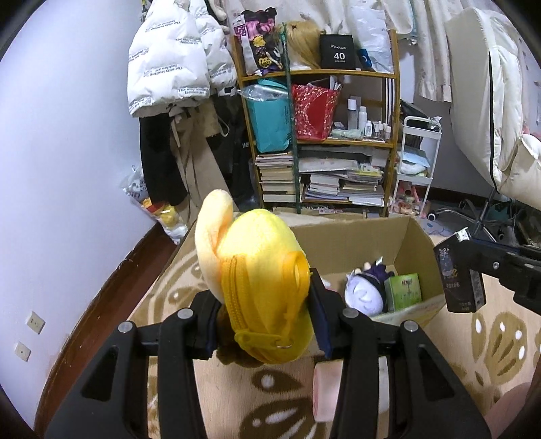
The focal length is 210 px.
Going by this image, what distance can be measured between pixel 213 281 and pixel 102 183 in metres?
1.045

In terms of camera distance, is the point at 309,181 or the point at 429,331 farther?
the point at 309,181

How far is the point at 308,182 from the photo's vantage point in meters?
1.042

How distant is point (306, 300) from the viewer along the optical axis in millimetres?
95

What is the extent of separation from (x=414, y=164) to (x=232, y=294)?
1.017 metres

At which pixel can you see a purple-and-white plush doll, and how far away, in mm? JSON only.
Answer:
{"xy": [367, 290], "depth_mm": 238}

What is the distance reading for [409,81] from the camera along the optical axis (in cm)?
73.6

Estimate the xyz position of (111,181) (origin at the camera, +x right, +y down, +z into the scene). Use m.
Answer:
(-0.767, -0.189, 0.805)

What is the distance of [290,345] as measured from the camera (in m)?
0.083

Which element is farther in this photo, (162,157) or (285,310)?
(162,157)

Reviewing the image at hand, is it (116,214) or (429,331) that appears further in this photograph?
(116,214)

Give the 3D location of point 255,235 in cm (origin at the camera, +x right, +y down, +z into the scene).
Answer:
(-0.5, 0.6, 8.8)

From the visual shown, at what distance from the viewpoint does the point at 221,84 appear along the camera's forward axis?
68.6 cm

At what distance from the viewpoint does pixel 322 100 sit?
2.435ft

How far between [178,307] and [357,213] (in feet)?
3.201

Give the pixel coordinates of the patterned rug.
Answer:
(490, 338)

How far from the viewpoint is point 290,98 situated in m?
0.741

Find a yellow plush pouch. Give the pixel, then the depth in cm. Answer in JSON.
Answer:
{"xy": [260, 270], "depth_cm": 8.0}

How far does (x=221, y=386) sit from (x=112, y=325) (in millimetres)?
962

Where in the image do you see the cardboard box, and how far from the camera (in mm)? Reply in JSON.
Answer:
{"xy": [399, 243], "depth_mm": 291}

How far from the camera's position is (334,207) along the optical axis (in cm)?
107.2
